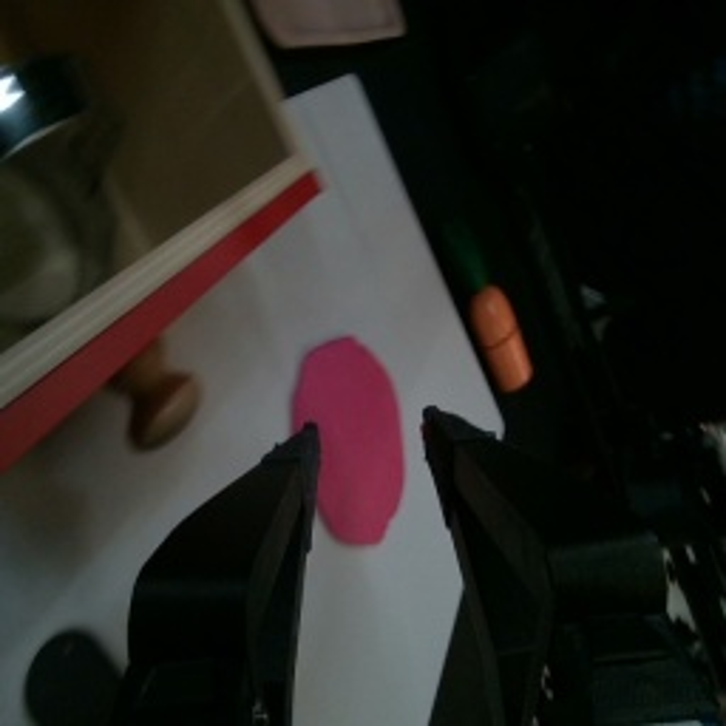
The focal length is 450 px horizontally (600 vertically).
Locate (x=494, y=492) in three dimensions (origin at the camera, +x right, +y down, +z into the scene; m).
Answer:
(0.027, 0.020, 0.091)

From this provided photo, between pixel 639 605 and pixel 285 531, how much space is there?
0.07 metres

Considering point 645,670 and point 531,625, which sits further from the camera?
point 531,625

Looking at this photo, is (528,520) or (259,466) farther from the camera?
(259,466)

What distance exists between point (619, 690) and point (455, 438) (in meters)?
0.06

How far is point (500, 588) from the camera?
0.358 ft

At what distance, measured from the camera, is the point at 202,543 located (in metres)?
0.08

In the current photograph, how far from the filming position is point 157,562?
75mm

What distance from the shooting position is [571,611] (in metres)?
0.07

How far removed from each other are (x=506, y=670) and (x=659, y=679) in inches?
1.56

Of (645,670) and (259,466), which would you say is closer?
(645,670)

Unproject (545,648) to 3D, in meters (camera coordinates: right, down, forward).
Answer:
(0.031, 0.036, 0.074)

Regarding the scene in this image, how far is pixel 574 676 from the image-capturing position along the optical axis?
6.7 cm

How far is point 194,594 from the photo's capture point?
0.231ft

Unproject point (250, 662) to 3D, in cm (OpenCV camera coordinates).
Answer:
(-1.8, 3.6, 7.1)

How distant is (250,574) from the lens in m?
0.07

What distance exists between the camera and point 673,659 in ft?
0.22

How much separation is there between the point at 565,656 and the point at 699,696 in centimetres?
1.7

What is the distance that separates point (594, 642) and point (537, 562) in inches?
0.46

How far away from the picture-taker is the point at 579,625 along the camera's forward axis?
0.234ft

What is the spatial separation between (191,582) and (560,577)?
6.0cm
